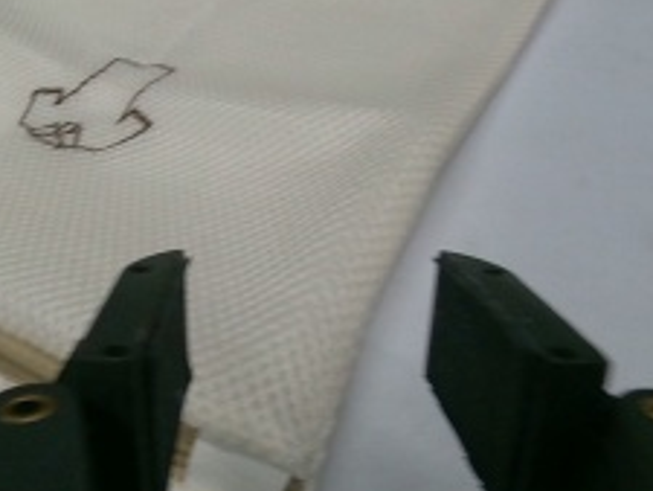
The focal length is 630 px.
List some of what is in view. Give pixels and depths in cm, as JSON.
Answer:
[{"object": "small outline drawing", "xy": [88, 108], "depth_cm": 25.4}]

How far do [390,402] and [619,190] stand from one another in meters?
0.114

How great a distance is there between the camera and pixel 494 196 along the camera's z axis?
0.720 ft

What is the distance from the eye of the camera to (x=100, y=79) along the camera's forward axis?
26.8 centimetres

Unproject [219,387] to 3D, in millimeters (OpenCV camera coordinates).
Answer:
(-28, 37, 162)

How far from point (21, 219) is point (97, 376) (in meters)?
0.164

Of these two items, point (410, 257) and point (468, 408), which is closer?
point (468, 408)

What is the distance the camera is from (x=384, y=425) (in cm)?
16.1

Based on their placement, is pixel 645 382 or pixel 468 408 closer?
pixel 468 408

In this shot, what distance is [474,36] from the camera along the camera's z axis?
0.940 ft

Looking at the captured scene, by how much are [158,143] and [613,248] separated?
16.0 centimetres

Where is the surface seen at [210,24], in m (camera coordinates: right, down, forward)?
(-0.055, -0.104, 0.298)

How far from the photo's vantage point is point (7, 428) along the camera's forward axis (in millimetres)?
60

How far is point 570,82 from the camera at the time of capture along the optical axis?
26.4cm

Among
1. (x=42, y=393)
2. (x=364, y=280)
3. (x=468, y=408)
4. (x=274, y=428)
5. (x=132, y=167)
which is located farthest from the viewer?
(x=132, y=167)

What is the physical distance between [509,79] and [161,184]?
145 mm

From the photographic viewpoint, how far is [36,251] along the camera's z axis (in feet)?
0.652

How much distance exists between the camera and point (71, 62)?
27.8 centimetres
